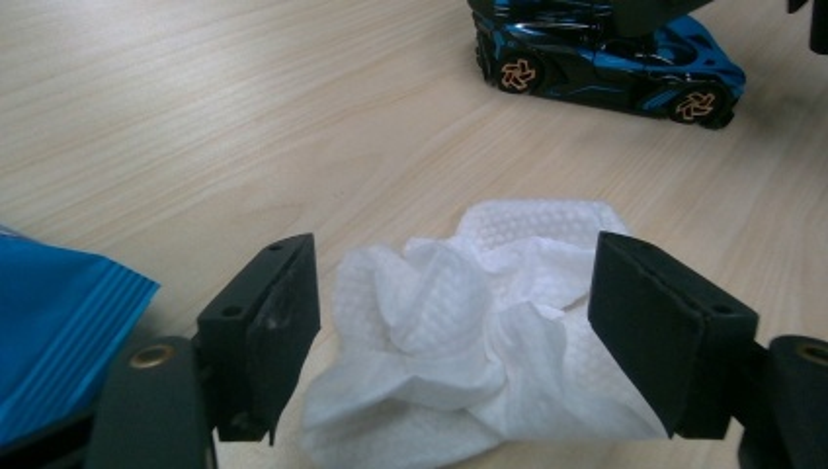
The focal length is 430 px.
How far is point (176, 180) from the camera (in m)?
0.16
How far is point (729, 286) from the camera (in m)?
0.16
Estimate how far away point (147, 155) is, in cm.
16.9
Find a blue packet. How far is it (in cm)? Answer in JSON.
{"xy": [77, 298], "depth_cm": 9.0}
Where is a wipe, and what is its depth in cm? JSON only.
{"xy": [475, 366], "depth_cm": 9.8}
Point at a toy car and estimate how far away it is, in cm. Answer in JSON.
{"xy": [555, 53], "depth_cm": 19.9}
